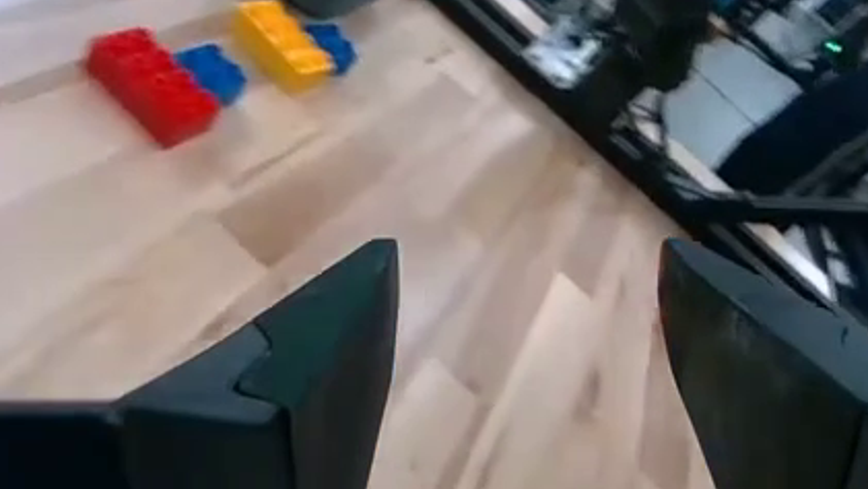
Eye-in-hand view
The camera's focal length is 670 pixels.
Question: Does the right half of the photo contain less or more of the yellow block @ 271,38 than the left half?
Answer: less

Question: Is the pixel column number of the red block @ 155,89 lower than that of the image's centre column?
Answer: yes

